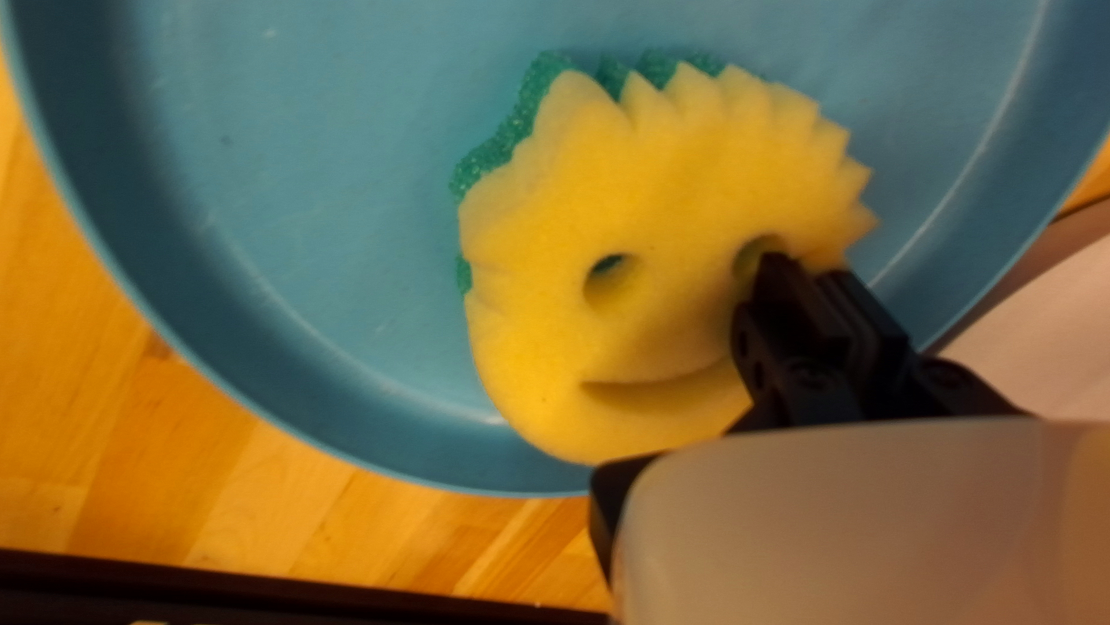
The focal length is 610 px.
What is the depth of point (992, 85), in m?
0.17
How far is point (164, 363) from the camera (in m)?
0.17
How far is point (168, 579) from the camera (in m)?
0.21
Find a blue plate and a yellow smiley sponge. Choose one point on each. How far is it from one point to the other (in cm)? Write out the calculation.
Blue plate: pixel (256, 127), depth ≈ 13.4 cm
Yellow smiley sponge: pixel (665, 168), depth ≈ 12.7 cm
Offset across the image ≈ 8.8 cm
Depth offset = 13.4 - 12.7 = 0.7 cm
Distance = sqrt(offset across the image^2 + depth offset^2) = sqrt(8.8^2 + 0.7^2) = 8.8 cm
